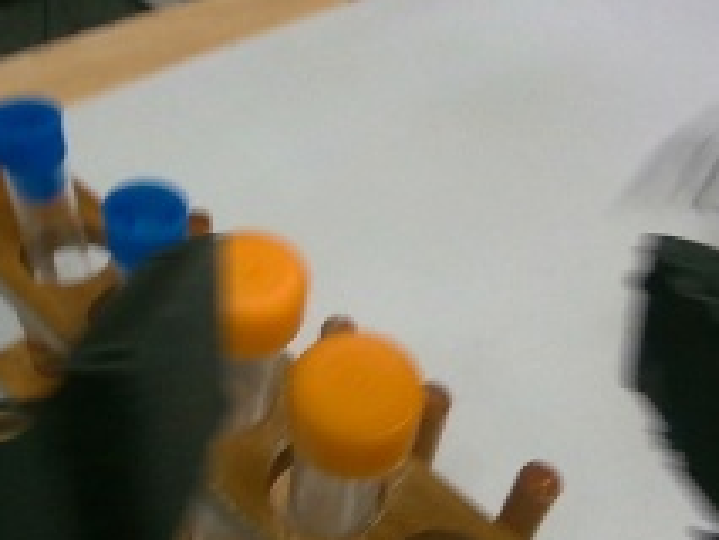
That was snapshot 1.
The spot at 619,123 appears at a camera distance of 41.5 cm.
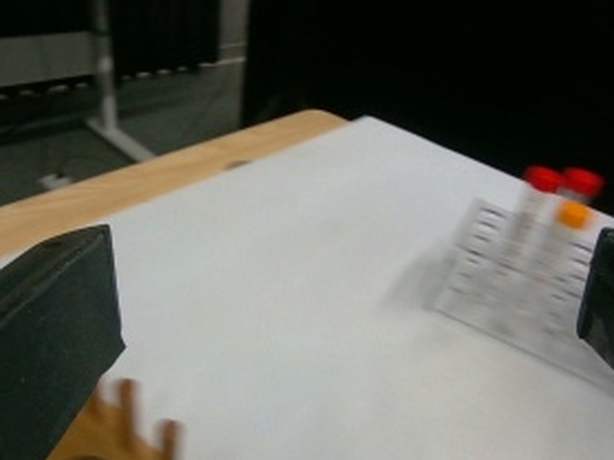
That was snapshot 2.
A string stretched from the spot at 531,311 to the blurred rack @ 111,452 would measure 29.1 cm.
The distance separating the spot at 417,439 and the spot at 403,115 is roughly 117.2 cm.
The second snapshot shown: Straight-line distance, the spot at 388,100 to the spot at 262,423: 122.2 cm.
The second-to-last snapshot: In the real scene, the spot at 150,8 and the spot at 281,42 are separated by 146.0 cm, point to point.
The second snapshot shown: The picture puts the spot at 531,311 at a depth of 35.2 cm.
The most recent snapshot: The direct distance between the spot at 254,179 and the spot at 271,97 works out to 119.1 cm.
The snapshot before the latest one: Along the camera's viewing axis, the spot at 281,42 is 44.8 cm out.
